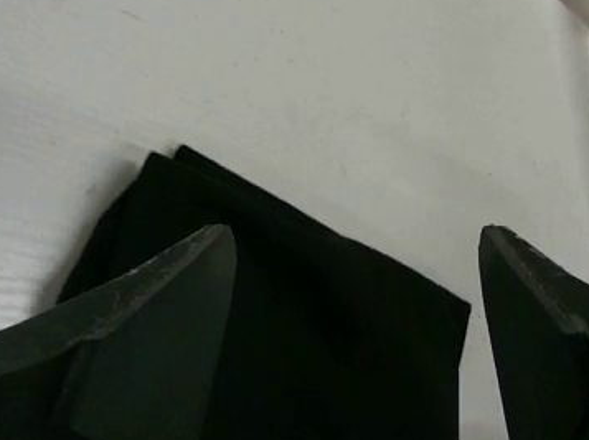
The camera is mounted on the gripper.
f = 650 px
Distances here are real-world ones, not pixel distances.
The point at [70, 318] and the point at [335, 254] are 24.9 centimetres apart.
From where the picture was taken, the point at [61, 147] is about 26.1 centimetres away.
The camera sees the point at [51, 393] at a depth of 7.5 centimetres.
Between the point at [444, 279] and the point at [70, 318], the one that comes first in depth is the point at [70, 318].
The camera is separated from the point at [335, 254] by 34.0 centimetres.
Between the point at [401, 310] and the point at [195, 356], the more distant from the lens is the point at [401, 310].
distance from the point at [61, 147] to the point at [51, 393] is roughly 20.2 centimetres
